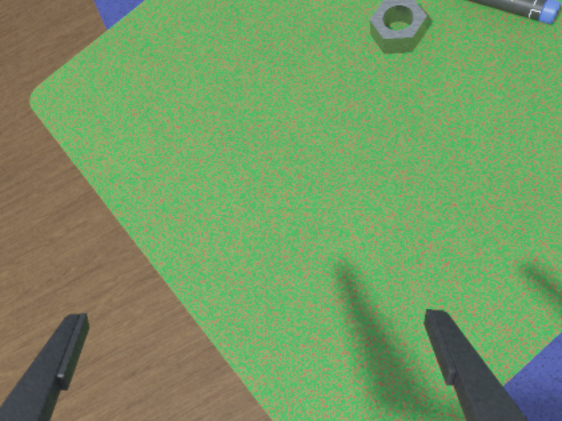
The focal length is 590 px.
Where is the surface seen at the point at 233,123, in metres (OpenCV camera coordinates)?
(-0.033, -0.060, 0.410)

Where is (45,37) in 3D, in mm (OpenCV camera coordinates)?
(-647, -475, 1621)

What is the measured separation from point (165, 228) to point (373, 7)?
0.699ft

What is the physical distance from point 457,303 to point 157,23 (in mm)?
299

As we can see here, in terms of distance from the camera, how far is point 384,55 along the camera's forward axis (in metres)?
0.408

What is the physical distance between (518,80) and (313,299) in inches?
7.53

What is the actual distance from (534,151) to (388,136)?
0.088 metres

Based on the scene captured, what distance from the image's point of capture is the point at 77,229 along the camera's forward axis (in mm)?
1386

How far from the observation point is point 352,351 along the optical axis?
341mm

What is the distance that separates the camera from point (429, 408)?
1.061ft

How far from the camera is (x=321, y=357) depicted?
0.343 m

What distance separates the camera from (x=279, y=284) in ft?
1.191

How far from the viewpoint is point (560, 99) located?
14.74 inches

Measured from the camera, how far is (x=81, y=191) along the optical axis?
4.666 feet
